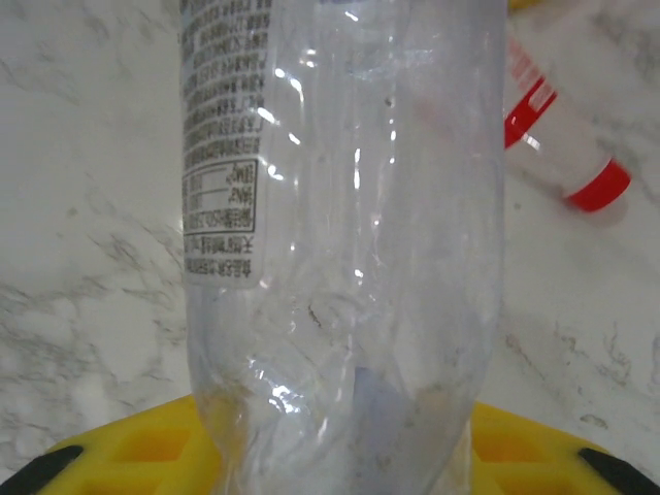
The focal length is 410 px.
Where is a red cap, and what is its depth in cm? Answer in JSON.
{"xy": [608, 186], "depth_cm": 21.9}
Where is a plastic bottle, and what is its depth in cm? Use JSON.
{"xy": [551, 143], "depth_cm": 21.8}
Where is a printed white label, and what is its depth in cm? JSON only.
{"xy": [239, 81], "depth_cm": 6.3}
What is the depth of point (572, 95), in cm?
26.2
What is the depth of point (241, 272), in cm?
6.1
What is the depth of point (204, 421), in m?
0.072
